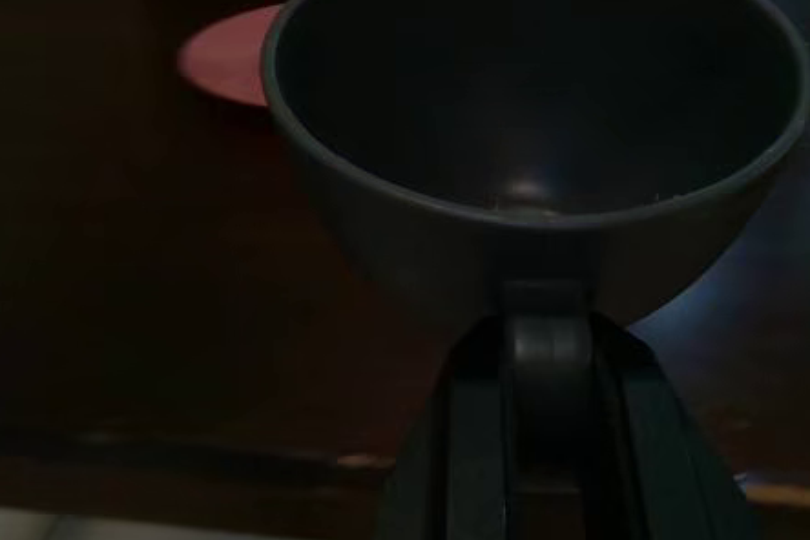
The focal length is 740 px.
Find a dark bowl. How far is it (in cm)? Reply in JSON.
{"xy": [509, 104], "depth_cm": 17.2}
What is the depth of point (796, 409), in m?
0.23
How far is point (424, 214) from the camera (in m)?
0.10
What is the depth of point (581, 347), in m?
0.09
